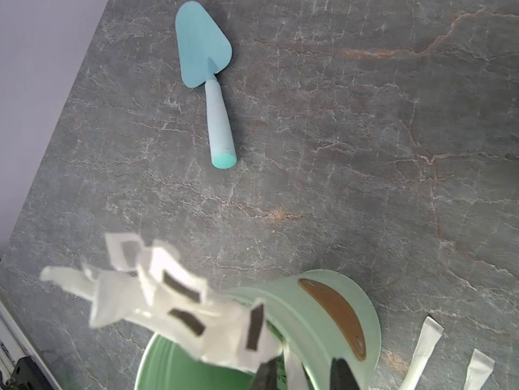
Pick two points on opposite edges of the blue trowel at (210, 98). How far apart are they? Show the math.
True size ≈ 19.3 cm
Edges: (199, 3), (219, 168)
Size in pixels = √((219 − 199)² + (168 − 3)²) = 166 px
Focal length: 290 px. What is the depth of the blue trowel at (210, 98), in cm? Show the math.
Distance from the camera = focal length × true size / size in pixels = 290 × 19.3 / 166 = 33.7 cm
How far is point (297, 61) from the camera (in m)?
0.307
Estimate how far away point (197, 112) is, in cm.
35.0
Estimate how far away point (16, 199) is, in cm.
49.0
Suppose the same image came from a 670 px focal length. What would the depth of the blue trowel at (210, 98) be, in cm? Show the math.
Distance from the camera = focal length × true size / size in pixels = 670 × 19.3 / 166 = 77.9 cm
